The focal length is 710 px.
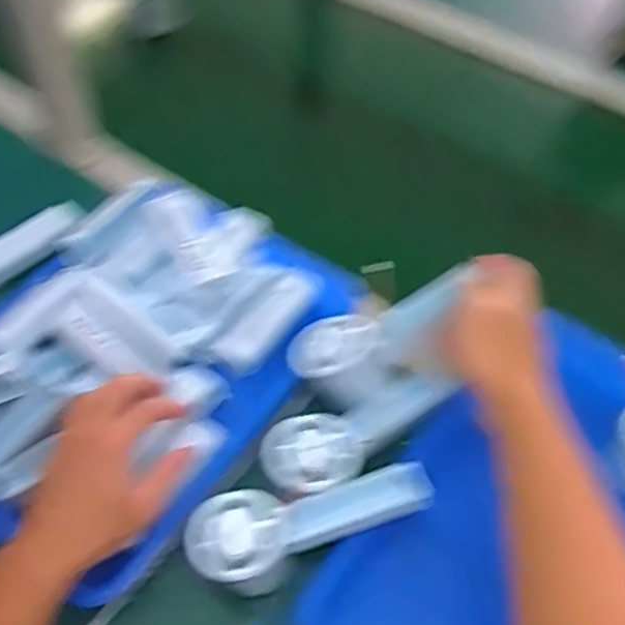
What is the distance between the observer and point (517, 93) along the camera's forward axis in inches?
42.12

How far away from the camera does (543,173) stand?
1.156m

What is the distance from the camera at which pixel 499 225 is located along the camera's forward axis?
1218 mm

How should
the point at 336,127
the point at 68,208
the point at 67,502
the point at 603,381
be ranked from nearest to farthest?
the point at 67,502
the point at 603,381
the point at 68,208
the point at 336,127

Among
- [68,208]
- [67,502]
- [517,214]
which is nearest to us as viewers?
[67,502]

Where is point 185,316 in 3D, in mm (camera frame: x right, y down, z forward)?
(-110, 3, 611)

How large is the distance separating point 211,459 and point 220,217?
221mm

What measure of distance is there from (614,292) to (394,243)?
0.395 metres

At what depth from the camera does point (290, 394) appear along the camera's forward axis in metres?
0.582

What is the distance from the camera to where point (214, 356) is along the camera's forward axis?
1.921 ft

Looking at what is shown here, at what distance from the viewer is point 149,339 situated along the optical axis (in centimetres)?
56.2

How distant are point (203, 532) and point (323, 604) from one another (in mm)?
94

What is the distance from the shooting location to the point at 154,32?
930 millimetres

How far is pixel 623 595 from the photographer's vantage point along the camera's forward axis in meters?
0.349

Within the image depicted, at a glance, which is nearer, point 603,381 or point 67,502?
point 67,502

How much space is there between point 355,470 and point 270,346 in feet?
0.485

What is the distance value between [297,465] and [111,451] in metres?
0.127

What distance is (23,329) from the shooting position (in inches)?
21.57

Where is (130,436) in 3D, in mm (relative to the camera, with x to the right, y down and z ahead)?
(-125, 85, 479)

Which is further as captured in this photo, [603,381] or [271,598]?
[603,381]

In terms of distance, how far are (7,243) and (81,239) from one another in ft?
0.283

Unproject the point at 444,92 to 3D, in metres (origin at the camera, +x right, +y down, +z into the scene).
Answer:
(0.192, -0.323, 1.074)
